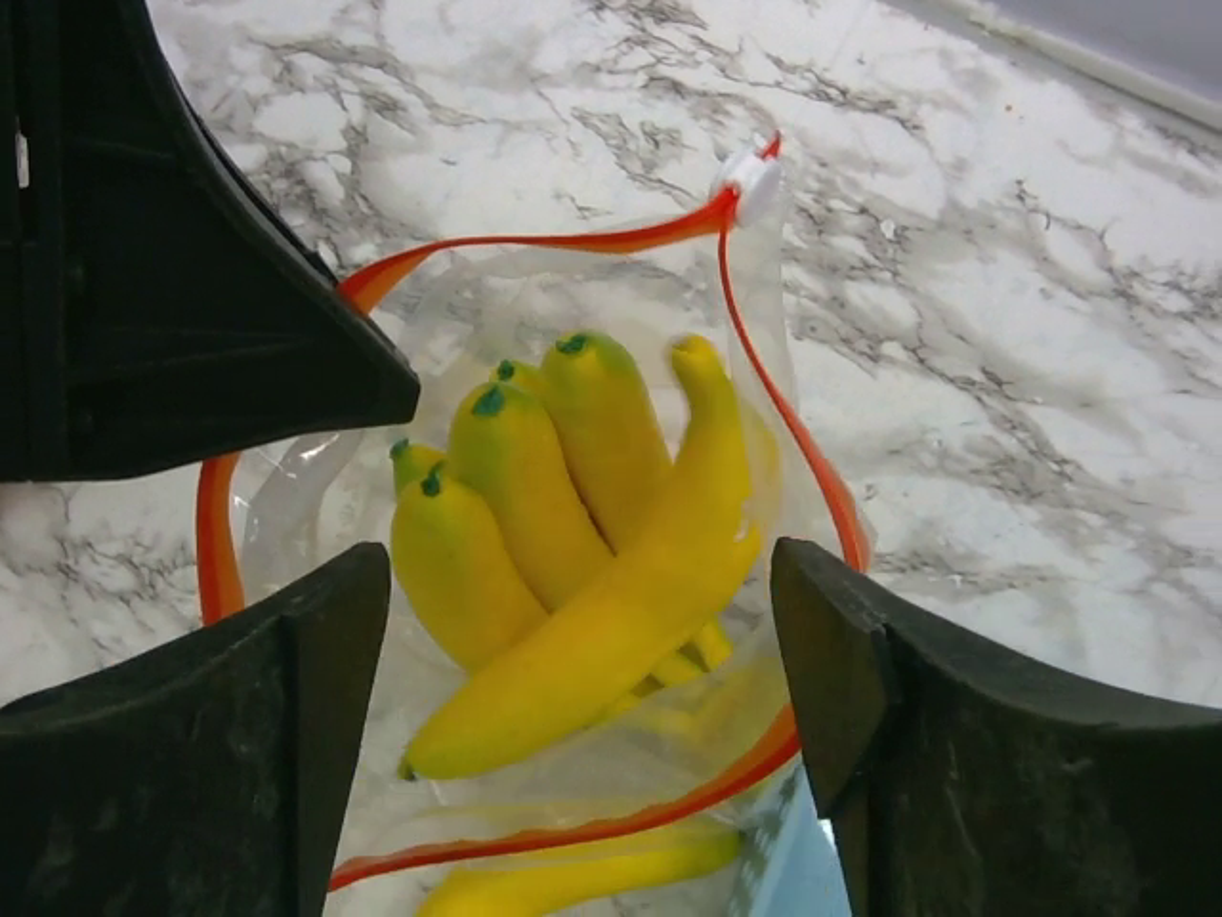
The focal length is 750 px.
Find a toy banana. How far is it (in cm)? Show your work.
Location: (472, 602)
Opposite edges: (410, 483), (502, 651)
Size in the image = √((502 − 410)² + (651 − 483)²) = 192 px
True size ≈ 5.5 cm
Distance from the camera = focal length × true size ÷ size in the image = 750 × 5.5 ÷ 192 = 21.5 cm
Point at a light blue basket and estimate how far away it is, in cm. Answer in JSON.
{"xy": [791, 877], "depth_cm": 25.2}
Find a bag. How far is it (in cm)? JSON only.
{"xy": [485, 300], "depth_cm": 40.2}
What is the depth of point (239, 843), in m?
0.086
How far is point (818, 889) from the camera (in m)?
0.252
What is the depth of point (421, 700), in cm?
34.6
